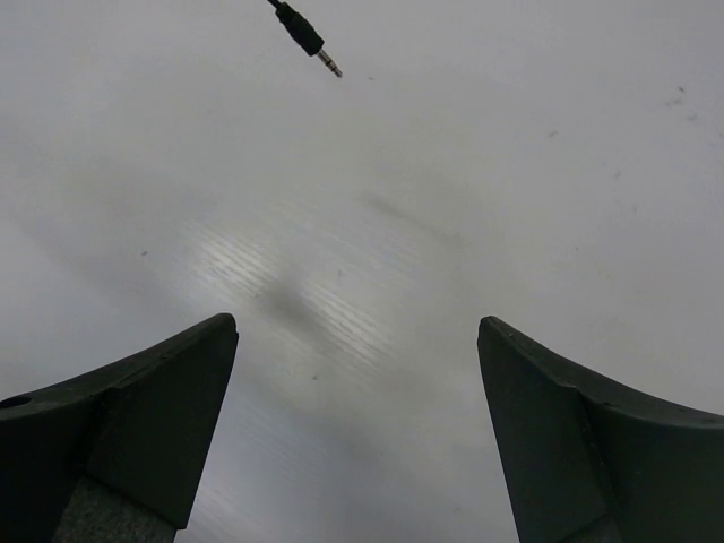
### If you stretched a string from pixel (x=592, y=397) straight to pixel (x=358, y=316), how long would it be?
Around 18.4 cm

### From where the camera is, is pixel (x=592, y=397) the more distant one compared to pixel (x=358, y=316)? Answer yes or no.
No

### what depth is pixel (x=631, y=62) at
Around 29.4 cm

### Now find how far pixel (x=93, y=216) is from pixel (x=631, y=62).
Around 37.3 cm

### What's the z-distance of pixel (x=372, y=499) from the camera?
Around 22.7 cm

